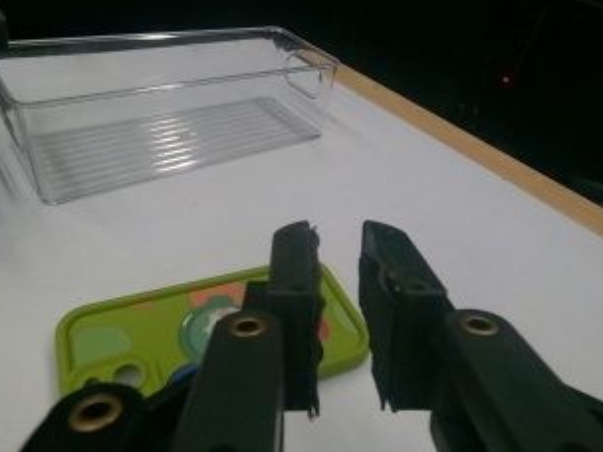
In camera coordinates, the point at <504, 110> has a depth of one hundred eighty-five centimetres.
The camera sees the point at <465, 409> at a depth of six centimetres.
Out of the point at <455, 82> and the point at <332, 226>, closest to the camera is the point at <332, 226>.
